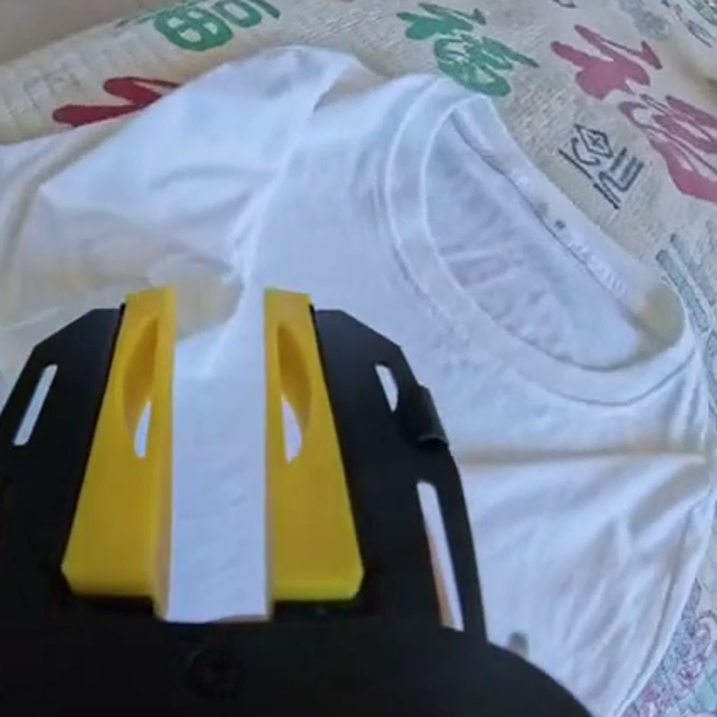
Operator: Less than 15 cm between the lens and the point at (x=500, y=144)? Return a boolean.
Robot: False
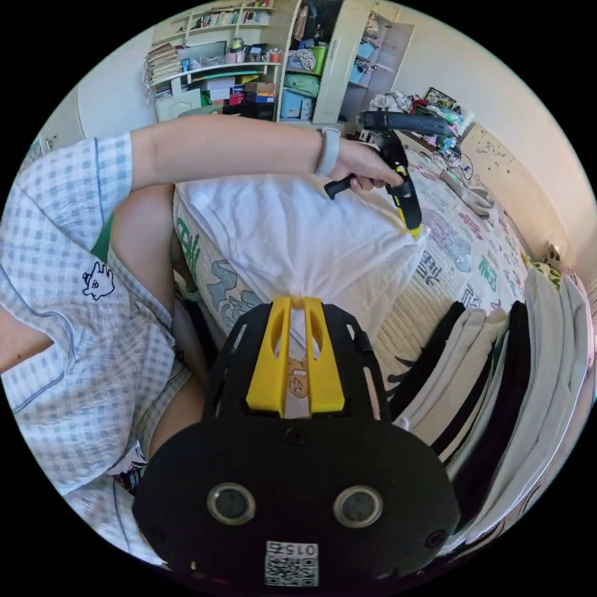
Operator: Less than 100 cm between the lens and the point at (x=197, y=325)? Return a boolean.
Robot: True
